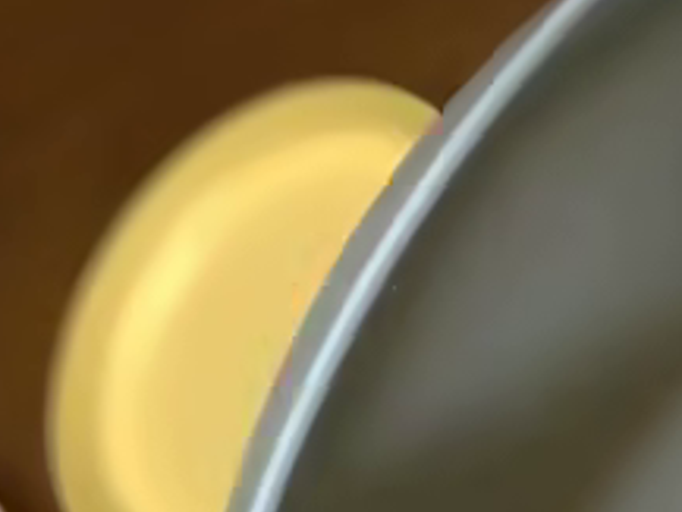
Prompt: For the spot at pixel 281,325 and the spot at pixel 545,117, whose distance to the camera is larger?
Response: The spot at pixel 281,325.

